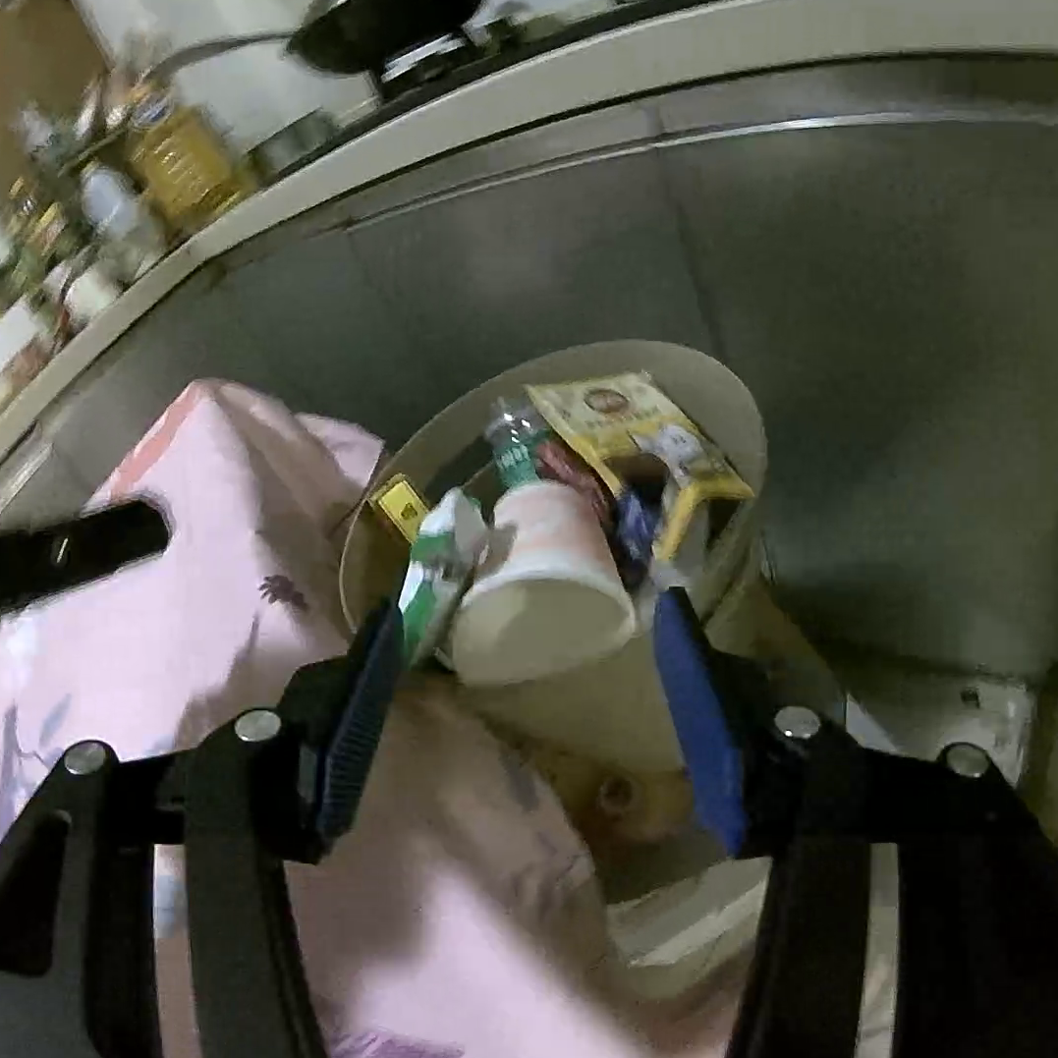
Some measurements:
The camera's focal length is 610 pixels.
Depth-wise, of the bin at <727, 401> and the cup at <545, 578>, the nearer is the cup.
The cup at <545, 578> measures 6cm across.
